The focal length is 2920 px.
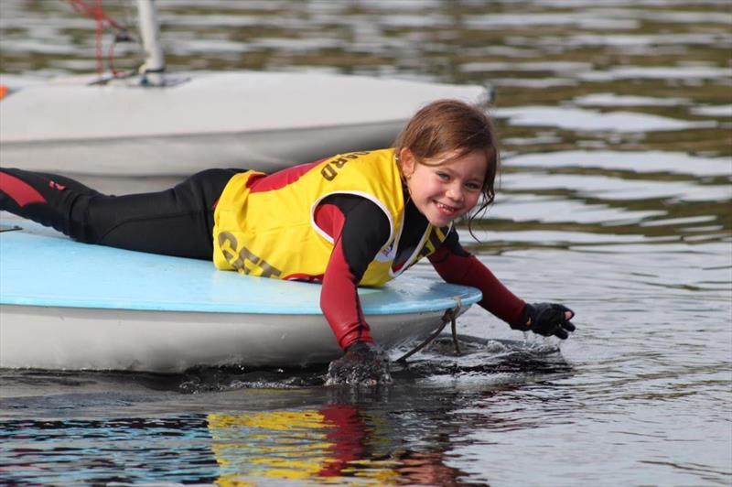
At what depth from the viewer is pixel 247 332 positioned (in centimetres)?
969

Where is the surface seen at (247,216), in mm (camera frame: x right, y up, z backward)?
(-409, 93, -10078)

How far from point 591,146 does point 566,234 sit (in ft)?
15.2

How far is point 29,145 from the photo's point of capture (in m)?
16.1

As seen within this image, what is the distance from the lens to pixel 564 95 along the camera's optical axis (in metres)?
23.4

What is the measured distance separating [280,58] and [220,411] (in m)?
18.5

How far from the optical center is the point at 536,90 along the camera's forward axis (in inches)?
944

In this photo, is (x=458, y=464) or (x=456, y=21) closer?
(x=458, y=464)

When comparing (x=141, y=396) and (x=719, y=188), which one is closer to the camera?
(x=141, y=396)

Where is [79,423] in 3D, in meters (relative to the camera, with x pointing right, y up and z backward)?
(-0.87, -0.55, -8.89)

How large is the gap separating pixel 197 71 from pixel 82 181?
876 centimetres

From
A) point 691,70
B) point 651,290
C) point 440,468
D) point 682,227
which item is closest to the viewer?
point 440,468

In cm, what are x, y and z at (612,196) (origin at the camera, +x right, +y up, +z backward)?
(140, 27, -1658)

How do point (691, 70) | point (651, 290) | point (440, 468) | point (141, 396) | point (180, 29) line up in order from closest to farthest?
point (440, 468) < point (141, 396) < point (651, 290) < point (691, 70) < point (180, 29)

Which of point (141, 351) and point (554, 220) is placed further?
point (554, 220)

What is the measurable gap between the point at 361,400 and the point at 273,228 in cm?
81

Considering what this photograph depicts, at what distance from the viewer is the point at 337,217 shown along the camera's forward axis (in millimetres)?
9492

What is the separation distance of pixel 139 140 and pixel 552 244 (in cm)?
298

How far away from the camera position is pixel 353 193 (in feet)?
30.9

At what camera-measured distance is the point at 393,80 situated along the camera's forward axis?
698 inches

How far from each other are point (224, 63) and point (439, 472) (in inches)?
741

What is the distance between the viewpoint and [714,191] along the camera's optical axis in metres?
16.6

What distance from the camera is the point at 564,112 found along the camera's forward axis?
21891 millimetres
